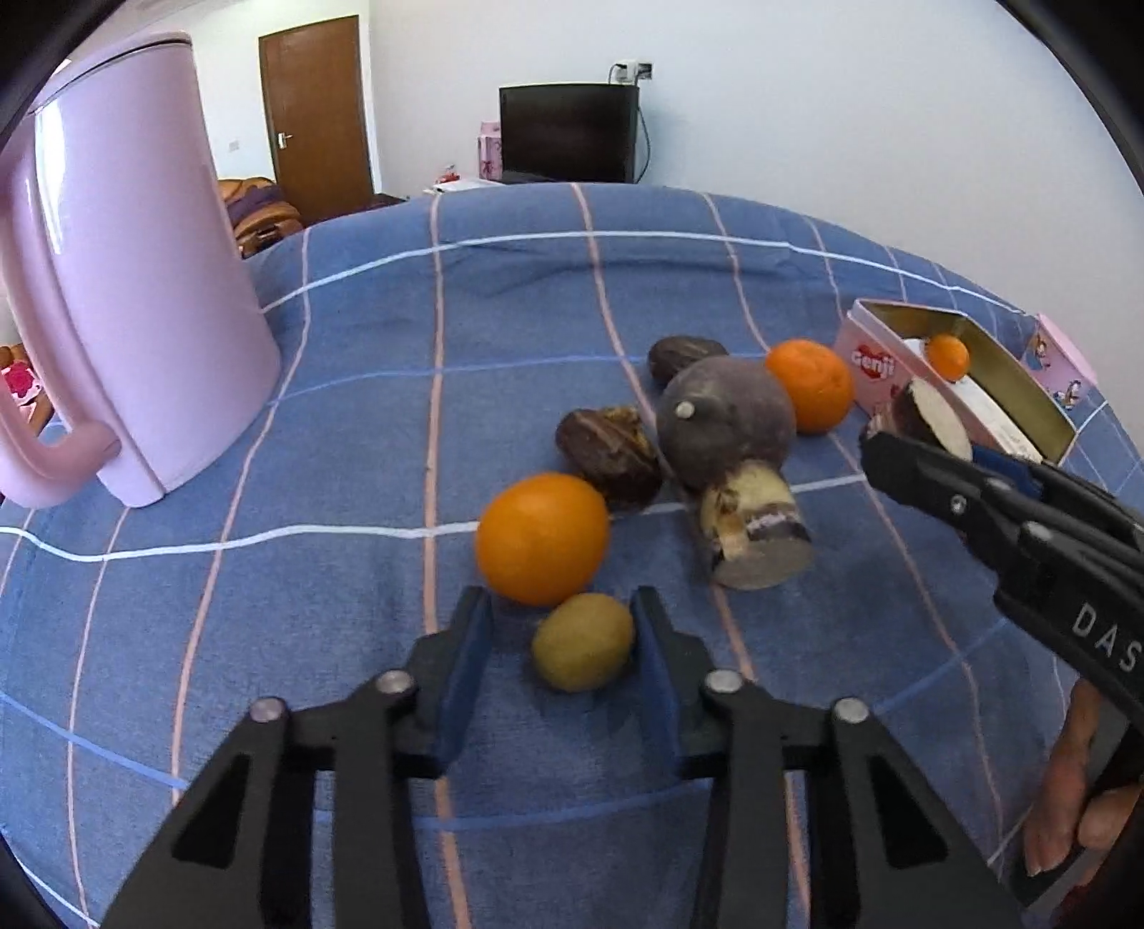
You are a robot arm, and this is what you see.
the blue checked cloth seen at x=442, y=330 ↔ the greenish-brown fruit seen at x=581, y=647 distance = 18.0 centimetres
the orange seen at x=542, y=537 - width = 3.5 centimetres
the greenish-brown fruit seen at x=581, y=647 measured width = 2.8 centimetres
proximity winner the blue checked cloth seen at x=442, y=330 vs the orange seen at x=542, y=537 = the orange
